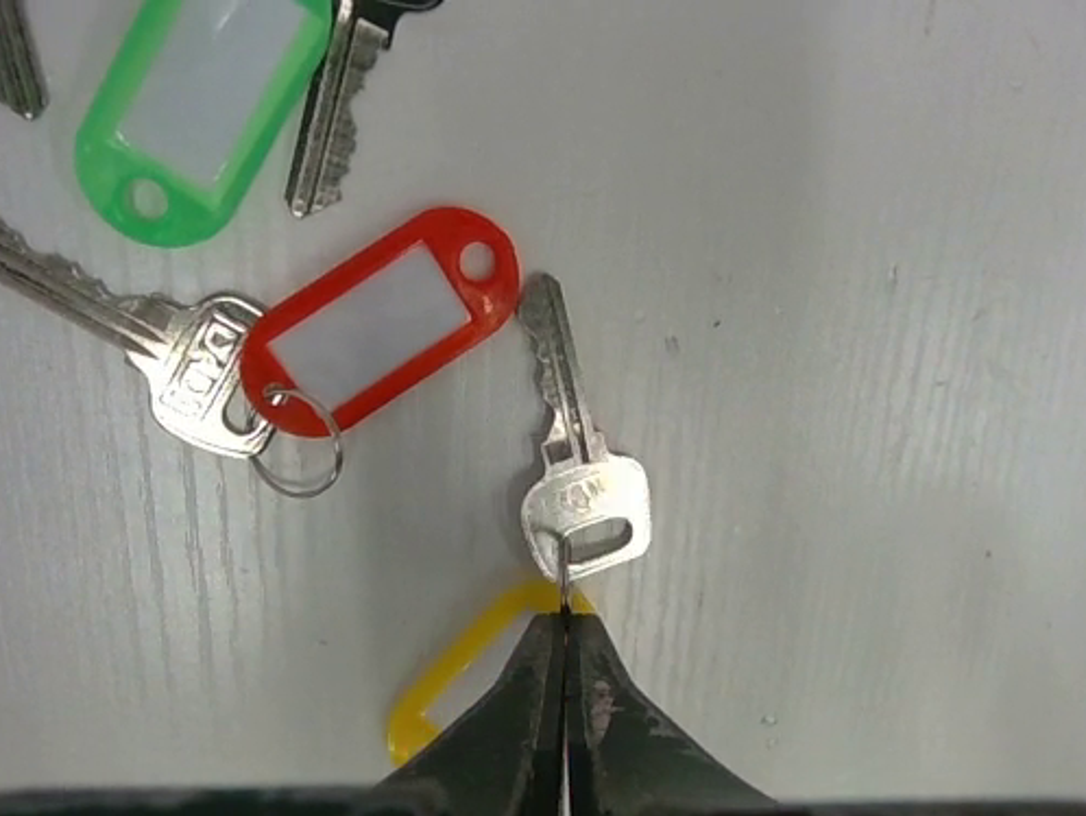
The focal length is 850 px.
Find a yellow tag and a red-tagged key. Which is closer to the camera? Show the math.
Yellow tag: at (465, 670), depth ≈ 15.7 cm
Red-tagged key: at (430, 289), depth ≈ 13.7 cm
Comparison: 13.7 < 15.7
Answer: red-tagged key
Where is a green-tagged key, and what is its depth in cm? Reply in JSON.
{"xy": [203, 86], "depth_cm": 12.1}
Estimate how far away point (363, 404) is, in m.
0.140
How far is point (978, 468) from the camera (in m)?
0.169
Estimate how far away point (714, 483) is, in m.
0.158
